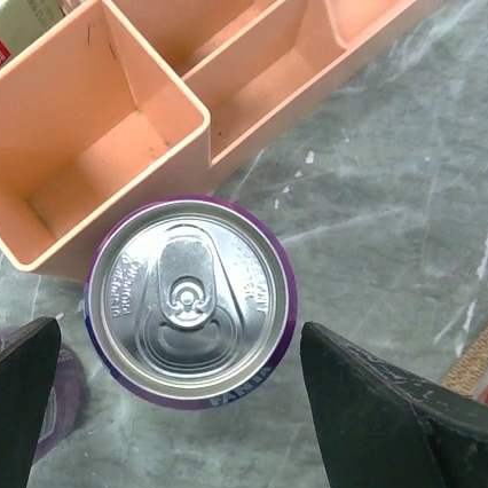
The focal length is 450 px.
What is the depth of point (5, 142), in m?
0.187
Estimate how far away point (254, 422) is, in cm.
22.7
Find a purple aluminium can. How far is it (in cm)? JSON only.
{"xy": [190, 286], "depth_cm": 12.1}
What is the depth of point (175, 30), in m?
0.206
